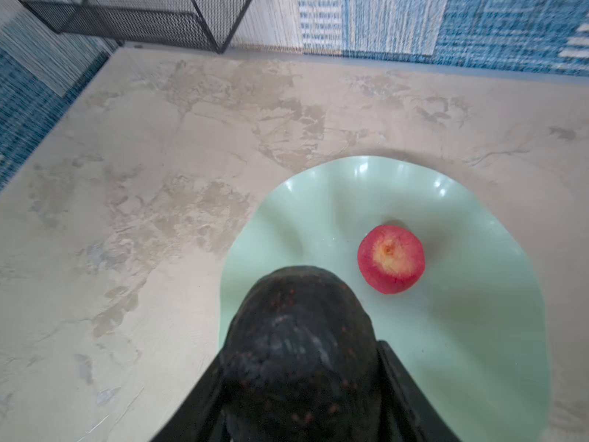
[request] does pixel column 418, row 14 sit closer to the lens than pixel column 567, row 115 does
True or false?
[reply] False.
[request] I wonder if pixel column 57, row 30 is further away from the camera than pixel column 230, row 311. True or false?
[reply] True.
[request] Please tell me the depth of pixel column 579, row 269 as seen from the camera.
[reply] 0.205 m.
